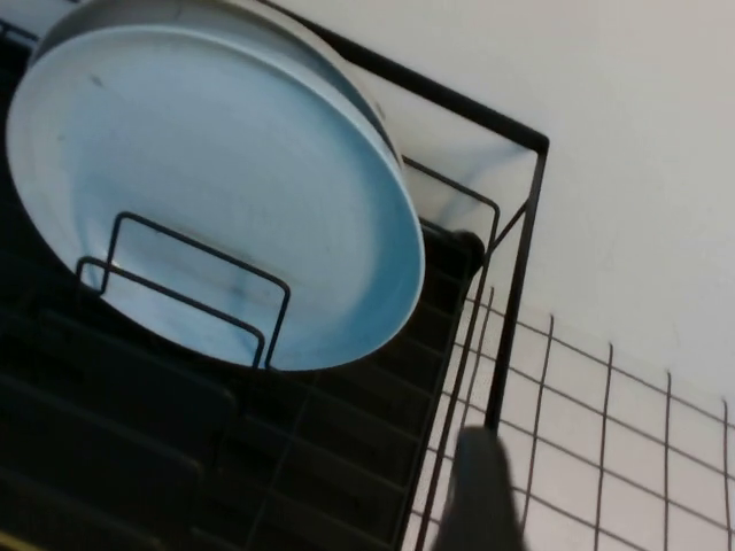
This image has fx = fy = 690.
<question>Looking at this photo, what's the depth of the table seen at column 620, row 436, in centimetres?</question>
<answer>Roughly 50.7 centimetres from the viewpoint.</answer>
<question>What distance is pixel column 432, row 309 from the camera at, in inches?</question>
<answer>Approximately 18.9 inches.</answer>
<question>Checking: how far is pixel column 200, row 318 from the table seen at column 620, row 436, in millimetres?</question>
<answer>Roughly 315 millimetres in a straight line.</answer>
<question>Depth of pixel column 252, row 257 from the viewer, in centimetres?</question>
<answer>About 36.6 centimetres.</answer>
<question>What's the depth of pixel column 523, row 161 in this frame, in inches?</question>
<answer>Maybe 17.6 inches.</answer>
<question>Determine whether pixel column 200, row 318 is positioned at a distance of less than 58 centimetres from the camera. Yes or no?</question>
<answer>Yes</answer>
